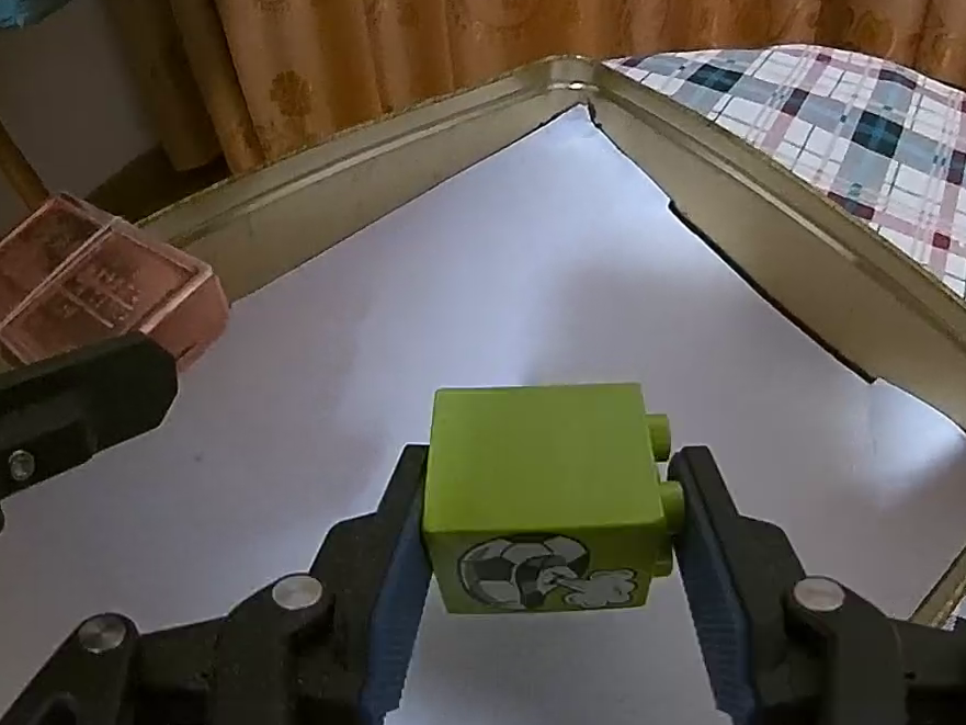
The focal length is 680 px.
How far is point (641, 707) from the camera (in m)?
0.123
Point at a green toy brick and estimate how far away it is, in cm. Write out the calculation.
Pixel: (544, 477)
Endpoints: (423, 503), (681, 495)
Apparent size = √((681 - 423)² + (503 - 495)²) = 258 px
Physical size ≈ 4.1 cm
Distance from the camera = focal length × physical size / apparent size = 680 × 4.1 / 258 = 10.8 cm
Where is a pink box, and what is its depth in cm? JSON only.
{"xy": [95, 292], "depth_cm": 11.5}
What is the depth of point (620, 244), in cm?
21.5
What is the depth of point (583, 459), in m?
0.108
